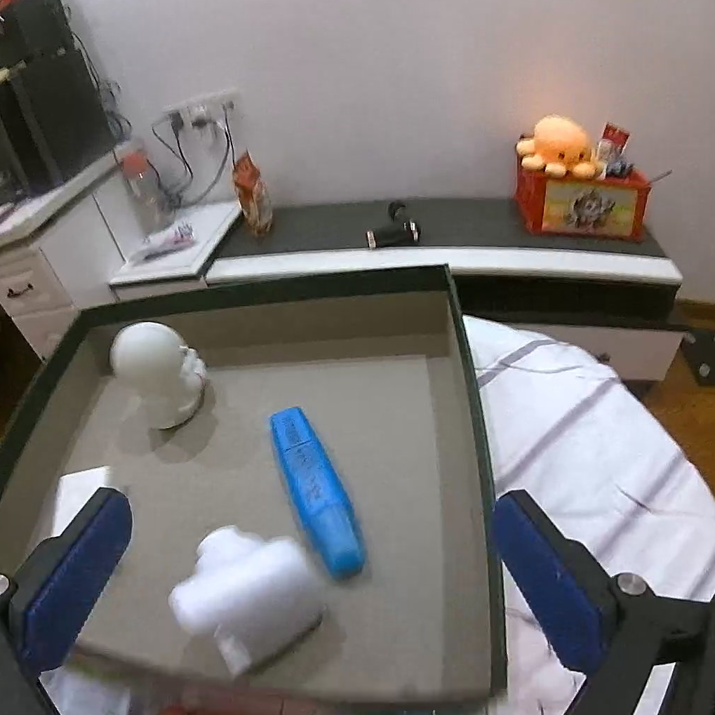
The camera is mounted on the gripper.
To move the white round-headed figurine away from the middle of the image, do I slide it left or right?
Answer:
left
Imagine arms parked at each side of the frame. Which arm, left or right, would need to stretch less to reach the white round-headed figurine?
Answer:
left
